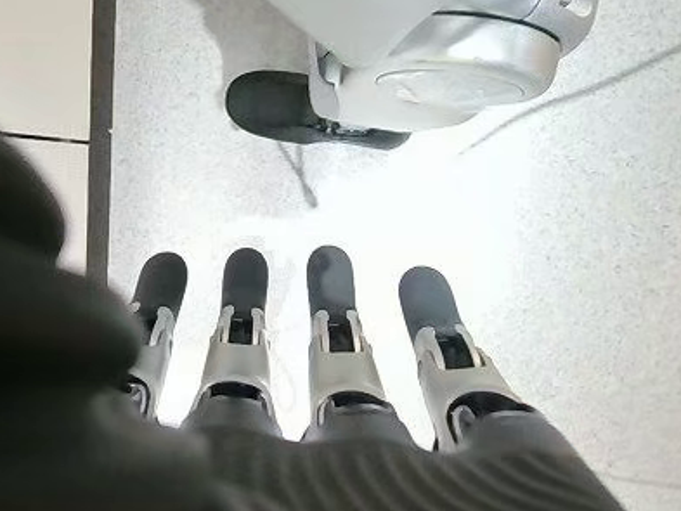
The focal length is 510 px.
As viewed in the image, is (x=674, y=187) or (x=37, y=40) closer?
(x=37, y=40)

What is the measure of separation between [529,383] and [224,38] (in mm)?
476

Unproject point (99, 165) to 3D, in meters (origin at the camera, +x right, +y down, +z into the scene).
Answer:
(-0.249, -0.095, 0.502)

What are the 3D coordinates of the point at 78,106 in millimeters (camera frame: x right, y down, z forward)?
(-229, -133, 422)

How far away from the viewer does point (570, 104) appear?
0.538 m

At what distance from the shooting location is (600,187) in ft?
1.801

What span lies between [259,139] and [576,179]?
12.14 inches

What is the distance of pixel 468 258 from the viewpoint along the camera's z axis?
1.849ft

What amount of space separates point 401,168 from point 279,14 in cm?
19.7

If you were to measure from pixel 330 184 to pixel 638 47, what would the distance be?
29.7 centimetres

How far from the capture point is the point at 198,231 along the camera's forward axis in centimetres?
55.2

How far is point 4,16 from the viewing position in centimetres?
32.7

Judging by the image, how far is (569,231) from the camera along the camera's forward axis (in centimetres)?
55.7

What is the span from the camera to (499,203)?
55.4cm

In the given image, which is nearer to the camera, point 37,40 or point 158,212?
point 37,40

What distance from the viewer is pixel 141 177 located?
0.539 m

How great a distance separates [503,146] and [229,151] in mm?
271

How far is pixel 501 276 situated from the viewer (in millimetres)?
566

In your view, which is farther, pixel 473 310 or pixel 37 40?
pixel 473 310

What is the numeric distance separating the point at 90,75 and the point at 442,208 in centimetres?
37.0

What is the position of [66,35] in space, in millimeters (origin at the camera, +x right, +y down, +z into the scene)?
(-225, -184, 396)
